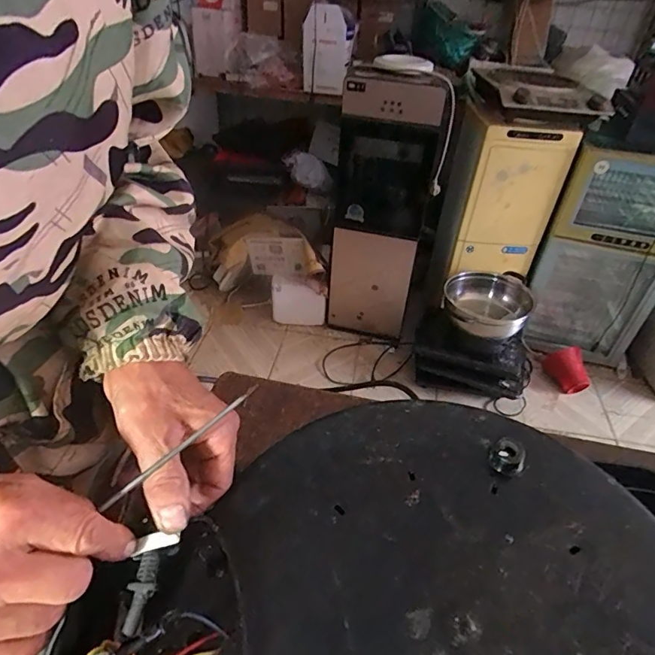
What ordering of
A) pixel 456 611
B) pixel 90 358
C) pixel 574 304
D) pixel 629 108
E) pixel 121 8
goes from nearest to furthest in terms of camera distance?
pixel 121 8 → pixel 456 611 → pixel 90 358 → pixel 629 108 → pixel 574 304

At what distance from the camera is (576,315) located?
1.576 metres

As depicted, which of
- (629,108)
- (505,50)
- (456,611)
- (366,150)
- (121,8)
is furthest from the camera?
(505,50)

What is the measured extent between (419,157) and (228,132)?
2.957ft

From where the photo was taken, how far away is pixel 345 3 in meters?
1.448

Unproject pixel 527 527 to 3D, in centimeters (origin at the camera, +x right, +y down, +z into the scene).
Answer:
(13.4, 13.4, 30.3)

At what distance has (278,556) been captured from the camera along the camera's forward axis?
28.9cm

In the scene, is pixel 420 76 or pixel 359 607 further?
pixel 420 76

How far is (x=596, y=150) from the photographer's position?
1.044 m

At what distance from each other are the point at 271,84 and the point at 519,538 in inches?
66.09

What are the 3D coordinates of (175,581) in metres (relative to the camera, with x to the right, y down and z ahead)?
(-0.095, 0.158, 0.288)

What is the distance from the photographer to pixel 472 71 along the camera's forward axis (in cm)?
121.8

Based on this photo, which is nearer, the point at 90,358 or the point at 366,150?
the point at 90,358

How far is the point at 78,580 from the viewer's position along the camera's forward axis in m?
0.246

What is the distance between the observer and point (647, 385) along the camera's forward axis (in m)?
1.490

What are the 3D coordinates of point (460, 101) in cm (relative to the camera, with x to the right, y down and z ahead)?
(38.7, -65.8, 128.8)

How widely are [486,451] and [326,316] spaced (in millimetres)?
1342

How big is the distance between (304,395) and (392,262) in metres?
1.011

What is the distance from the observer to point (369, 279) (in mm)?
1539

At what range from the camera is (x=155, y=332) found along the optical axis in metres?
0.315

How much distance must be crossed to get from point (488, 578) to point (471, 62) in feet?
4.390

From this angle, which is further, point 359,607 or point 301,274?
point 301,274

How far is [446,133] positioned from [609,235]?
0.513m
